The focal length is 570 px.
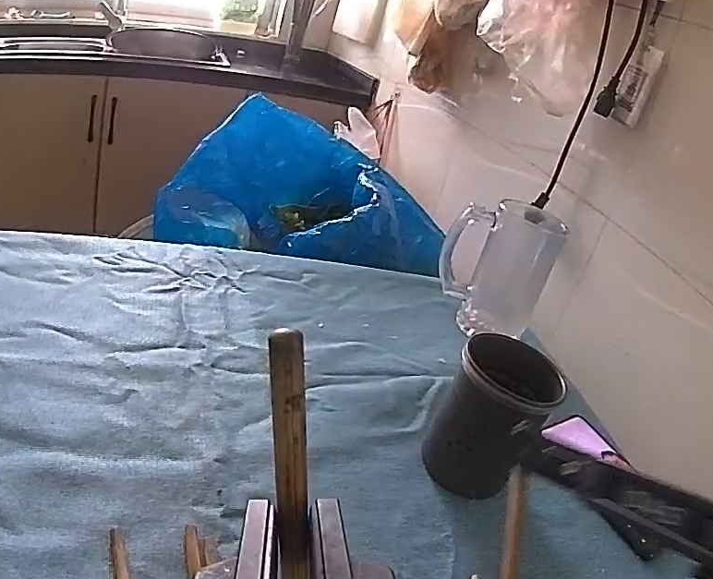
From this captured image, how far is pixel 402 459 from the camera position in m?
0.424

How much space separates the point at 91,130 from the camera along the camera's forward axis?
1.346 m

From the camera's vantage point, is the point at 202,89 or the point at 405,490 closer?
the point at 405,490

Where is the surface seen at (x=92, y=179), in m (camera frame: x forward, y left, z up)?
(1.414, 0.705, 0.319)

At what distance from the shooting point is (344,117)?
1.547m

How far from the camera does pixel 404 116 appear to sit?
1.346 meters

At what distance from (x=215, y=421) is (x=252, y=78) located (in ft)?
4.051

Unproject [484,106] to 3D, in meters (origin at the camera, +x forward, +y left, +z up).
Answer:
(1.025, -0.246, 0.350)

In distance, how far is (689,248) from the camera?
1.956 feet

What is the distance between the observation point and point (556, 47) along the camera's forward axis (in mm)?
749

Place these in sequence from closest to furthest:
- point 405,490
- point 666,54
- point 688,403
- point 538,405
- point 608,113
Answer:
point 538,405
point 405,490
point 688,403
point 666,54
point 608,113

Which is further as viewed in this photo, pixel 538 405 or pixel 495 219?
pixel 495 219

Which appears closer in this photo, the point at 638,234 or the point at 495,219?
the point at 495,219

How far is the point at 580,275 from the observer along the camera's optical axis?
77.1 centimetres

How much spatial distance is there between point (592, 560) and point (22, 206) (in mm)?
1562

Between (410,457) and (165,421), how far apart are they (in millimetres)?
190

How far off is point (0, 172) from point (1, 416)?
128.2 cm

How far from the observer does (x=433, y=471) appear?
41.4 centimetres

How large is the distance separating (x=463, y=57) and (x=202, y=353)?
2.891 feet

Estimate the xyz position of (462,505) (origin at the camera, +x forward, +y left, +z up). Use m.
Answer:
(0.398, -0.082, -0.159)

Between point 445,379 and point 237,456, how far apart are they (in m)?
0.232

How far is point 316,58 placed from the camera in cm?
186.5

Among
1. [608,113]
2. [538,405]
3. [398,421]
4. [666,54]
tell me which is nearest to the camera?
[538,405]
